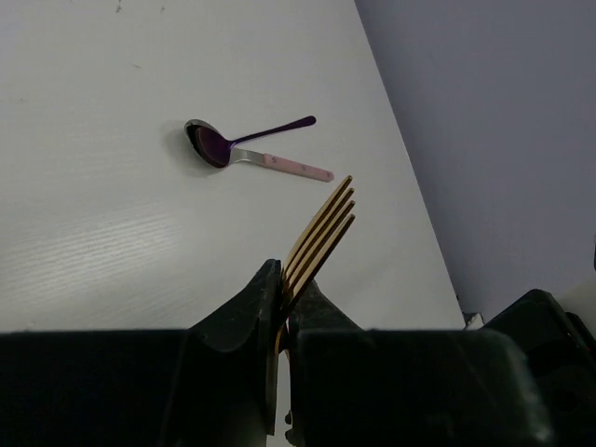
Q1. Estimate depth: the point at (508, 198). (Unit: cm)
A1. 61.8

Q2. depth from camera for the point at (195, 62)
(Unit: cm)
A2. 35.1

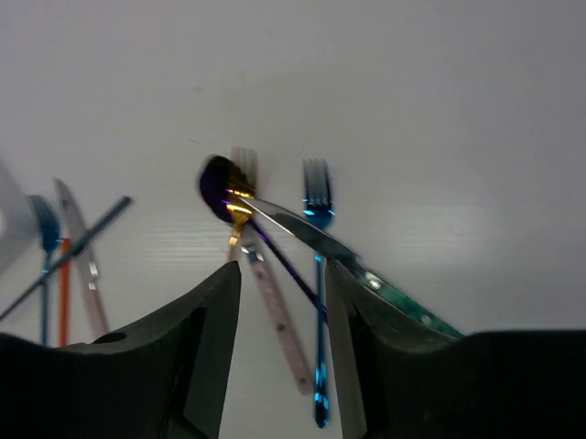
Q3. Estimate depth: the point at (105, 147). (Unit: cm)
A3. 37.4

Q4. depth from camera for the point at (113, 23)
(Unit: cm)
A4. 39.2

